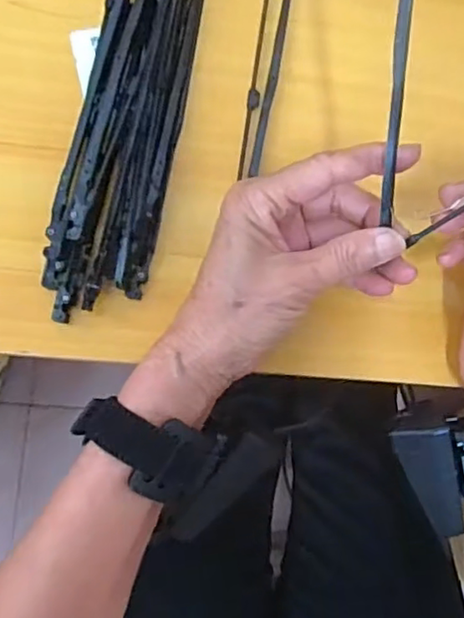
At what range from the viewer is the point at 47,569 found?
10.41 inches

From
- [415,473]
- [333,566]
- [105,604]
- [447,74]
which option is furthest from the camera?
[333,566]

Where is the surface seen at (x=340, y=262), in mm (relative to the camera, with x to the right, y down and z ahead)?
(49, -21, 272)

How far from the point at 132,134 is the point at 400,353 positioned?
0.602 feet

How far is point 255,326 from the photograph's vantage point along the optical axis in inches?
10.60

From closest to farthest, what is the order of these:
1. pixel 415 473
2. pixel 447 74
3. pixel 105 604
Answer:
1. pixel 105 604
2. pixel 415 473
3. pixel 447 74

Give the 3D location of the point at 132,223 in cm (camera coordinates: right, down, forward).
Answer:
(-4.9, -4.3, 31.9)

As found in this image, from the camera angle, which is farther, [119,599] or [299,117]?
[299,117]

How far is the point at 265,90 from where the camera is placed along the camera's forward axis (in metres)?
0.343

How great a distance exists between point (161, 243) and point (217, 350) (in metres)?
0.083

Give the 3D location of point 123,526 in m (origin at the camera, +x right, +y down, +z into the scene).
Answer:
(-0.046, 0.094, 0.272)

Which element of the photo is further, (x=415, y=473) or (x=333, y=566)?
(x=333, y=566)

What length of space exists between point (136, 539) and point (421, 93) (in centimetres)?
28.9

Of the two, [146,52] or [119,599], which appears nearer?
[119,599]

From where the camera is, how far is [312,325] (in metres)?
0.332

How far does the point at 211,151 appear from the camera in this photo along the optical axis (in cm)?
33.8

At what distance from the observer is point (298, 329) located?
1.088ft

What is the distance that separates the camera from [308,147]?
34.3 centimetres

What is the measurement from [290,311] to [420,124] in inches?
6.24

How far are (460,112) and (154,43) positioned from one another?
17.8 centimetres

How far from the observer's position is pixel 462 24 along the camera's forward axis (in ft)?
1.196

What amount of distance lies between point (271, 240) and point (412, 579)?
11.97 inches

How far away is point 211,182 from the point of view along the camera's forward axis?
1.098ft
